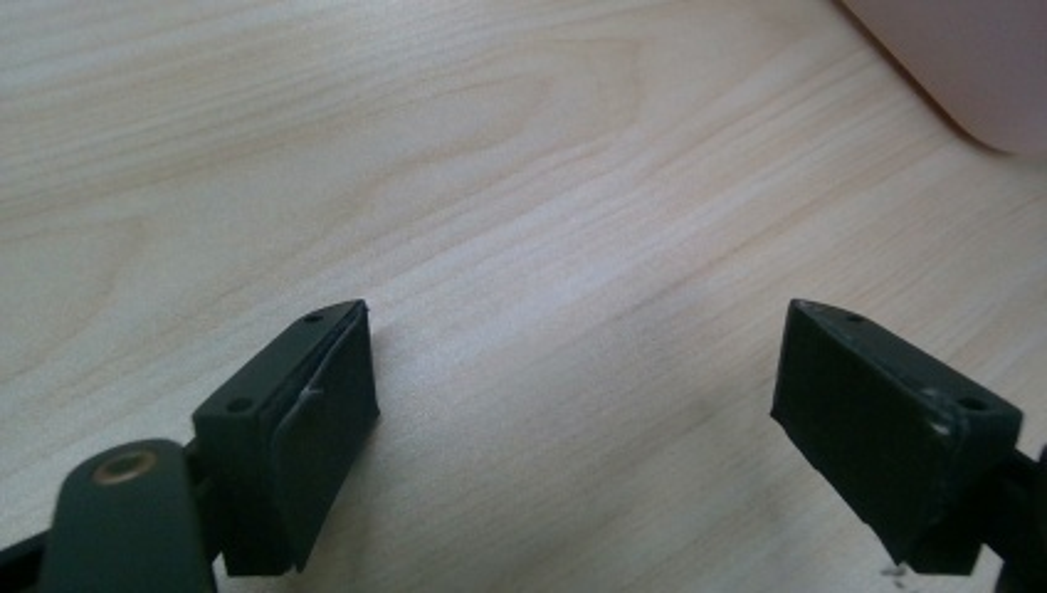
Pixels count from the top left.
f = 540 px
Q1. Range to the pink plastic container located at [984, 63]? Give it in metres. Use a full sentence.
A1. Relative to the camera, the pink plastic container located at [984, 63] sits at a depth of 0.144 meters.

